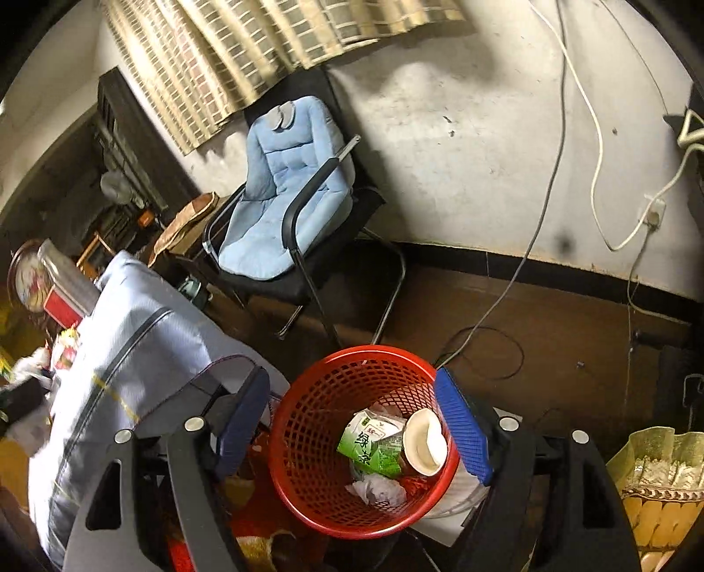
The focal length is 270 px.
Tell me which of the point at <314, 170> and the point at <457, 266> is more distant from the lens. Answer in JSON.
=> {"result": "point at <457, 266>"}
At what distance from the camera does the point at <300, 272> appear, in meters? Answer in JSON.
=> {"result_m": 0.606}
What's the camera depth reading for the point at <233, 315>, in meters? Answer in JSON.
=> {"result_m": 1.464}
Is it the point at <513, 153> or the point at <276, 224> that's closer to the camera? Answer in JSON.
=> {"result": "point at <513, 153>"}
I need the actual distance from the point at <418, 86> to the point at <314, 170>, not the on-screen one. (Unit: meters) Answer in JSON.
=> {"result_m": 0.429}
